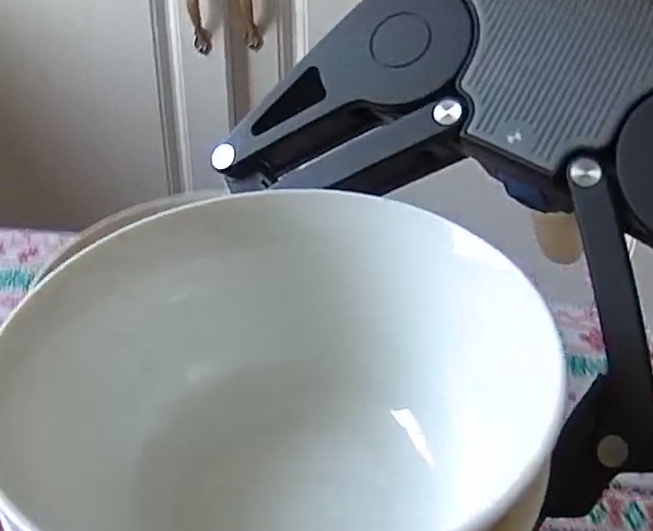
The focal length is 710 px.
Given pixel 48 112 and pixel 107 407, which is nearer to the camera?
pixel 107 407

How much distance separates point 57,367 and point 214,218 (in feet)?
0.164

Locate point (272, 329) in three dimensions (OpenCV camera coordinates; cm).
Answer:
(-1.3, 1.5, 16.6)

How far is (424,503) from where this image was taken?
0.453 ft

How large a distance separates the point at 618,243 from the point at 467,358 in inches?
1.67

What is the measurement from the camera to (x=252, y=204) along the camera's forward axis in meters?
0.164

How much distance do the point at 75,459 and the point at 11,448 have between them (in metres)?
0.017

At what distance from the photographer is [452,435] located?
0.144m

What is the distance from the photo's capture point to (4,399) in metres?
0.120

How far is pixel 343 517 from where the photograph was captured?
0.137 metres

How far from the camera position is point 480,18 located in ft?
0.562

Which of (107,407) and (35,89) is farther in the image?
(35,89)

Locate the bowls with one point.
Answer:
(97, 231)

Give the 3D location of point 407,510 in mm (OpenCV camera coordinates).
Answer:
(17, 49, 138)

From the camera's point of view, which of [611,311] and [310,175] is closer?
[611,311]

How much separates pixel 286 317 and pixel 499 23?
0.091m

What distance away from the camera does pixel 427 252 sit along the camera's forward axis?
15.6 cm

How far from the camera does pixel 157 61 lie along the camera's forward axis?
2.851 feet
